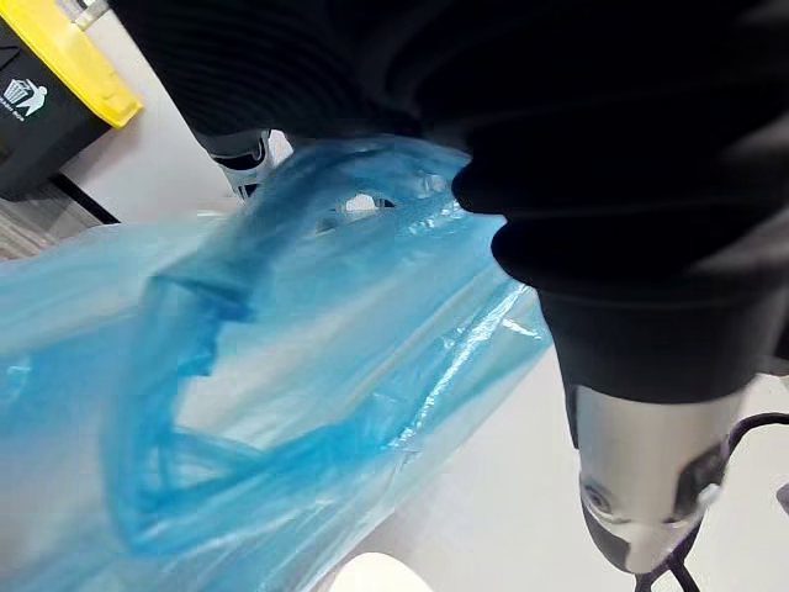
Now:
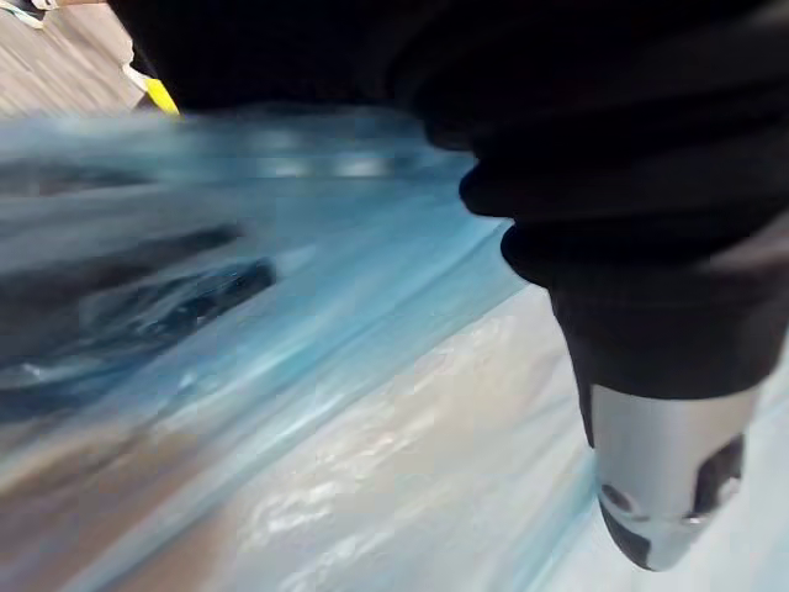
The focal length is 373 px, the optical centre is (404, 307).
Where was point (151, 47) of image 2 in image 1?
on the gripper
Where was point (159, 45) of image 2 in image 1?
on the gripper
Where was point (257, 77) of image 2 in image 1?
on the gripper
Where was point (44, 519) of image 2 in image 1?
out of view
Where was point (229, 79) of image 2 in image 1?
on the gripper
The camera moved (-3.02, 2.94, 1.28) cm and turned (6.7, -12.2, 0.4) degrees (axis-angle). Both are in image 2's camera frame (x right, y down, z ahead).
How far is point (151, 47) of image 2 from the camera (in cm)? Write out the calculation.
Same point in image 1: it moves with the camera, so can't triangulate
Depth: about 5.9 cm
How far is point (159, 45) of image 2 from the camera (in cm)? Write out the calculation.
Same point in image 1: it moves with the camera, so can't triangulate
Depth: about 5.9 cm
